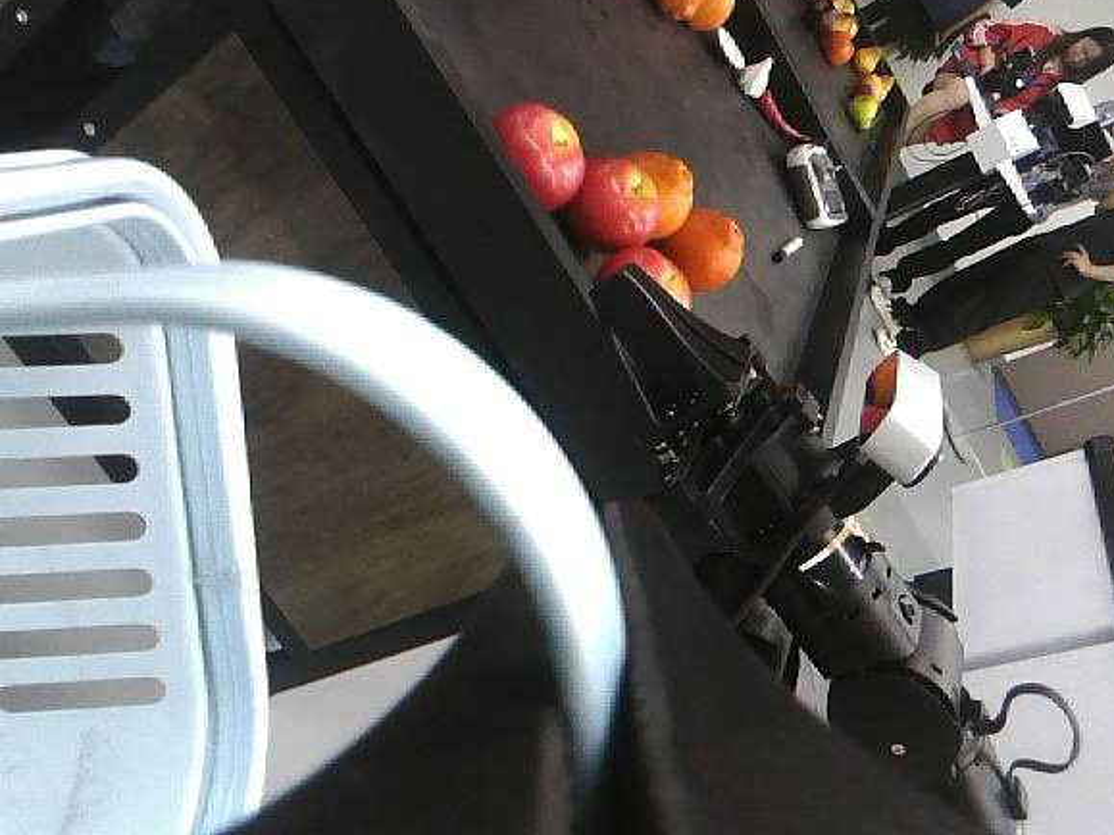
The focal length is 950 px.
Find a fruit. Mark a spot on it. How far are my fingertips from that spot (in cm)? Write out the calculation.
Where the fingertips would meet: at (592, 573), depth ≈ 12.0 cm
Fruit: at (541, 137), depth ≈ 86.4 cm
Ahead = object depth - fingertip depth = 86.4 - 12.0 = 74.4 cm
Right of the fingertips ≈ -4.4 cm
Down from the fingertips ≈ -21.1 cm
Distance = √(ahead² + right² + down²) = √(74.4² + (-4.4)² + (-21.1)²) = 77.5 cm
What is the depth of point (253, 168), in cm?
87.4
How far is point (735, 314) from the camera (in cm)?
124.8
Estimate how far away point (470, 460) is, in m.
0.085
